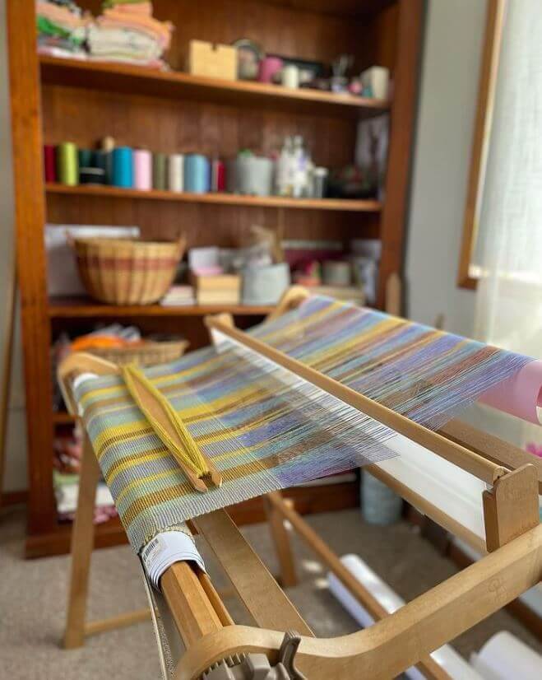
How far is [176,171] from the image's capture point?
190 cm

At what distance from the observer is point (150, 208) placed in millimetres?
2127

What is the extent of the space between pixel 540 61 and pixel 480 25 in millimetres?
434

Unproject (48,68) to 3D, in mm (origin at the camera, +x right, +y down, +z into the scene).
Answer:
(-653, -797, 1728)

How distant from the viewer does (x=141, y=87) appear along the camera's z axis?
1902 mm

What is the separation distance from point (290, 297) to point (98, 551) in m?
1.08

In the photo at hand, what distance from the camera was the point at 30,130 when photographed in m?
1.62

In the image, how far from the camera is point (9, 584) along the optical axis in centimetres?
174

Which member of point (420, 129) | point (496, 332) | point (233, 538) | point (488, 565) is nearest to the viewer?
point (488, 565)

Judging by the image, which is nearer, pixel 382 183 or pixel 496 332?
pixel 496 332

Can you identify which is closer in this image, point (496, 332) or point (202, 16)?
point (496, 332)

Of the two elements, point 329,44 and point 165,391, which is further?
point 329,44

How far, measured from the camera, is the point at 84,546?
142 cm

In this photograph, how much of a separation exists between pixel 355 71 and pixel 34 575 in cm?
211

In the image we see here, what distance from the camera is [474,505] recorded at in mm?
870

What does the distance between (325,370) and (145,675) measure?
3.04 feet

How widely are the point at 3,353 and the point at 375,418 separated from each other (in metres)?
1.48

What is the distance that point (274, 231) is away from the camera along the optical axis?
2.13 metres

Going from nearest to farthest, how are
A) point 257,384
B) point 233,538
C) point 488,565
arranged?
point 488,565 < point 233,538 < point 257,384

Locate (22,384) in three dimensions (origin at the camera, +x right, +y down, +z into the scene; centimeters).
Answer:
(-89, 16, 212)

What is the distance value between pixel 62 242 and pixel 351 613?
1484mm

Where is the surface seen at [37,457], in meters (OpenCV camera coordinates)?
(-0.73, 0.36, 1.83)

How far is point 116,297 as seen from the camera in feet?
5.97
